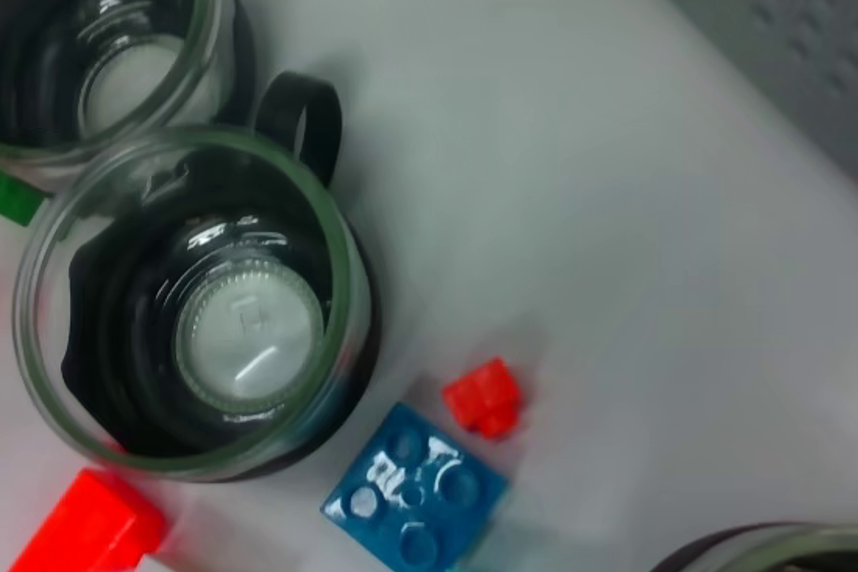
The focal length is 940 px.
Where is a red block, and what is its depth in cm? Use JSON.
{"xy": [103, 524], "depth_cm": 22.3}
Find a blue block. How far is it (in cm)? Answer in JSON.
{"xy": [415, 499], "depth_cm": 21.2}
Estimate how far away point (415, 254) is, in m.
0.24
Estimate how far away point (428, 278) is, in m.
0.23
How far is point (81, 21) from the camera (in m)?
0.26
